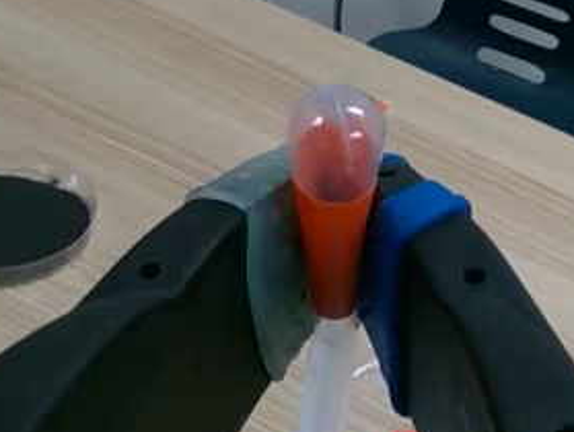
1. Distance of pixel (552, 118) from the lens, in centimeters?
108.4
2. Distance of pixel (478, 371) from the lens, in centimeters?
7.3
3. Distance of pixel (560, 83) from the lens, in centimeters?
114.5
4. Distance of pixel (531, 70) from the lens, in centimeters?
117.9
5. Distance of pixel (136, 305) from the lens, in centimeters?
8.1
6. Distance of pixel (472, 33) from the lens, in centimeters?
117.7
